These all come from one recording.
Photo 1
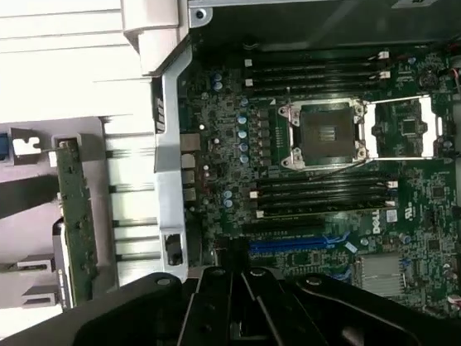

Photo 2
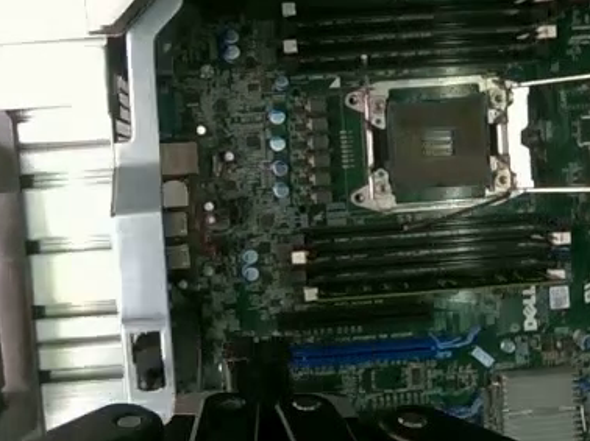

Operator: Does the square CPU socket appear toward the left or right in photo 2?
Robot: right
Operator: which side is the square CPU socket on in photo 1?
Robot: right
